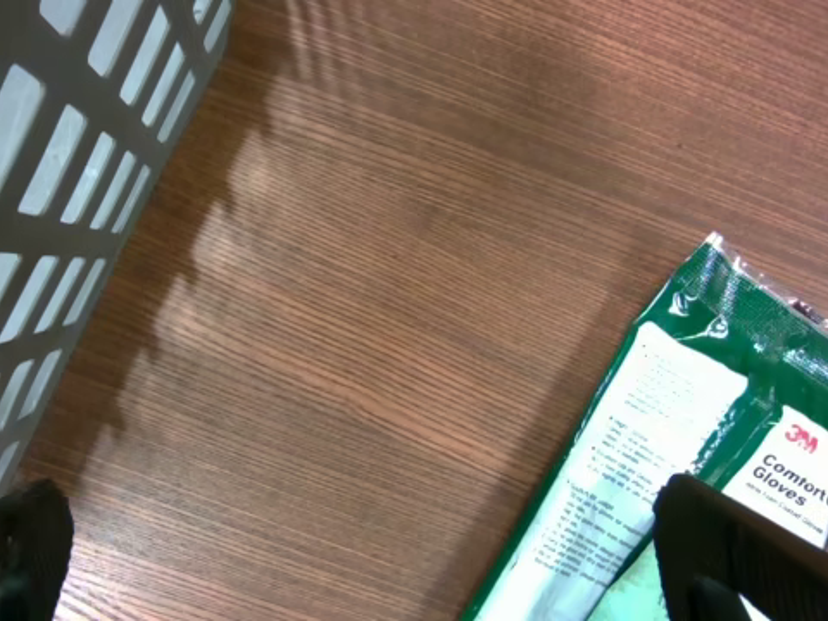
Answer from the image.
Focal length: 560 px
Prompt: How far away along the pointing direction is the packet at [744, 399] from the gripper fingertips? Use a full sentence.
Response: Along the tool axis, the packet at [744, 399] sits beyond the tool tip by 13 centimeters.

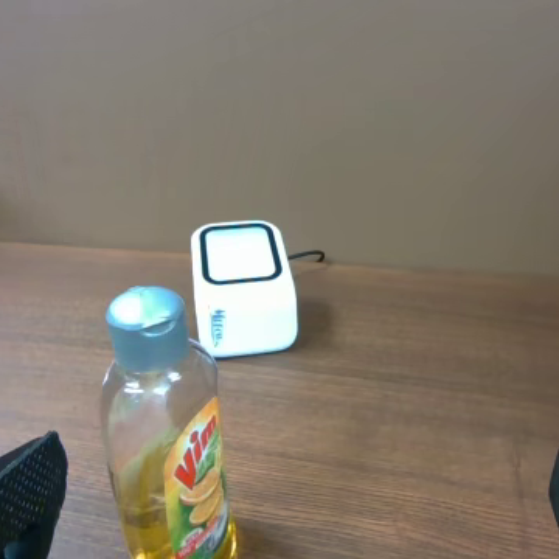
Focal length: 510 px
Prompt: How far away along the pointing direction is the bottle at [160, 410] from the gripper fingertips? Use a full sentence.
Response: Along the tool axis, the bottle at [160, 410] sits beyond the tool tip by 9 centimeters.

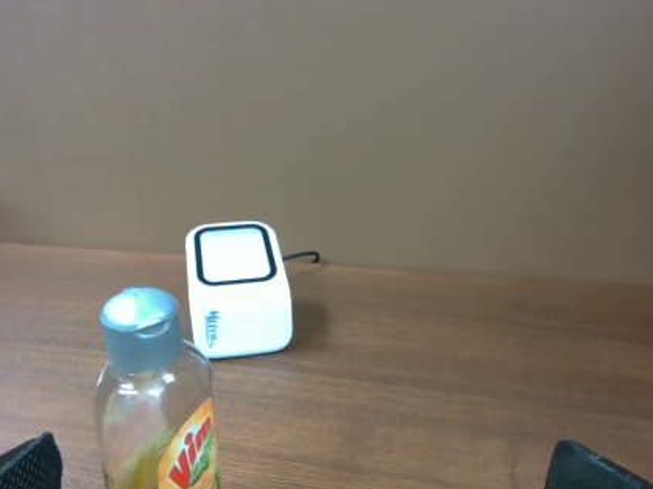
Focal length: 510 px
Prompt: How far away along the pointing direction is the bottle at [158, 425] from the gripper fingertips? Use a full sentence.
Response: Along the tool axis, the bottle at [158, 425] sits beyond the tool tip by 9 centimeters.

